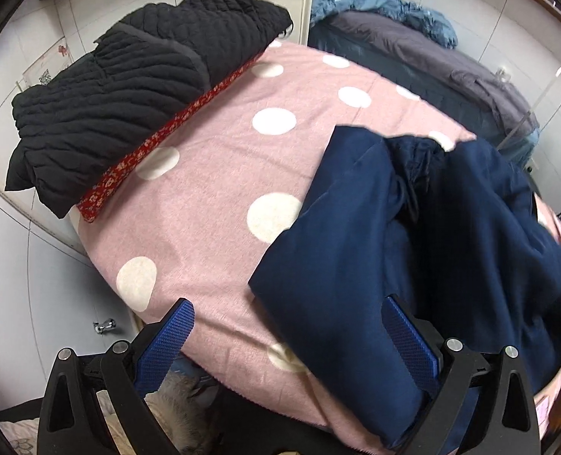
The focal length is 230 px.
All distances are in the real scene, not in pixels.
Compute the norm of the vector from the point at x=341, y=61 to the point at x=212, y=355.
About 0.697 m.
For this image, is the camera closer to the point at x=318, y=271 or not, when compared with the point at x=202, y=308? Write 1 for yes and 0 for no.
1
Find the black quilted jacket. Give the pixel, then the depth in m.
x=118, y=88, 0.200 m
